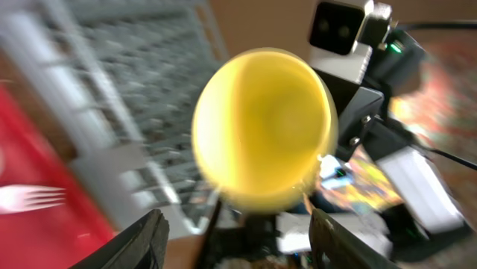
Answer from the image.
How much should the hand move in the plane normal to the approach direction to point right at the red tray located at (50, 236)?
19.7 centimeters to the left, 13.2 centimeters down
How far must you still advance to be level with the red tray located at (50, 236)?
10.7 centimeters
